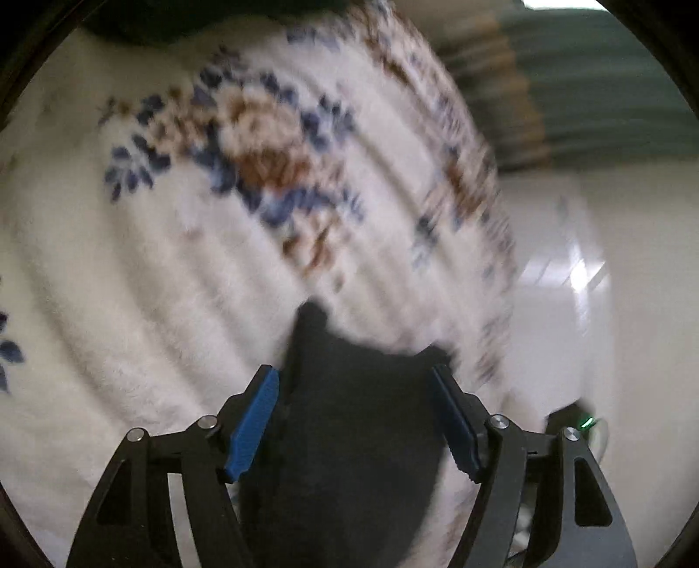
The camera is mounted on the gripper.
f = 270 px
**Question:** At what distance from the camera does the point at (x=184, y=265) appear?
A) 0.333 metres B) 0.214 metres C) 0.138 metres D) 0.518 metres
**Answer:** C

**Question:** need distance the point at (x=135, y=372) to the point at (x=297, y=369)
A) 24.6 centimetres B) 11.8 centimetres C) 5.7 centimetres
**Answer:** B

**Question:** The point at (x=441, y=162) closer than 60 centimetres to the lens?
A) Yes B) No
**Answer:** A

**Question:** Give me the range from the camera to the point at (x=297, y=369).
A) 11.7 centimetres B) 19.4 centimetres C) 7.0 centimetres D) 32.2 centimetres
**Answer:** B

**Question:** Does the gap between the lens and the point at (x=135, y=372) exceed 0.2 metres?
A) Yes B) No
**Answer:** B

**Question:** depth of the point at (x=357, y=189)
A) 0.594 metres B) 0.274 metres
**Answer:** B

